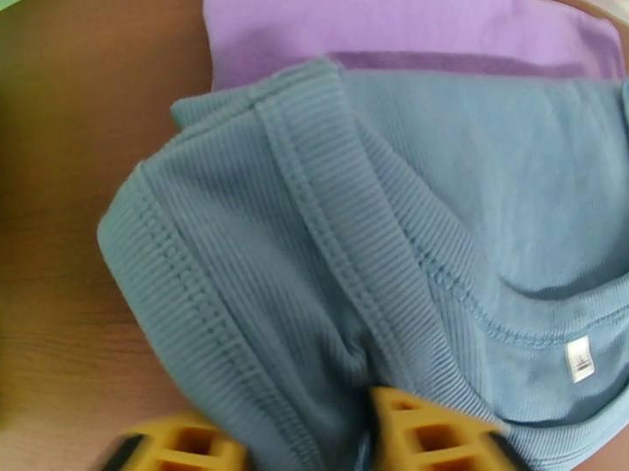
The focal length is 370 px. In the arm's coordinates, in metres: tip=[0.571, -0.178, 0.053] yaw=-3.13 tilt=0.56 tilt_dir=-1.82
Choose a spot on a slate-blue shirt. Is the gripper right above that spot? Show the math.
Slate-blue shirt: pixel (509, 187)
Going straight down, the gripper lands at: (328, 397)
Error right in the picture ≈ 0.065 m
Error up in the picture ≈ 0.060 m
Picture right, in the arm's axes = (cos(yaw), sin(yaw)) = (cos(-3.13), sin(-3.13)) = (-1.000, -0.012)
Picture up, in the arm's axes = (-sin(yaw), cos(yaw)) = (0.012, -1.000)
Move = error right × picture right + error up × picture up = 0.065 × (-1.000, -0.012) + 0.060 × (0.012, -1.000) = (-0.064, -0.061) m
Goal = tip + move = (0.571, -0.178) + (-0.064, -0.061) = (0.507, -0.239) m
Length of the move = √((-0.064)² + (-0.061)²) = 0.088 m
Lined up (within 0.02 m)? 0.088 ≥ 0.02, so no
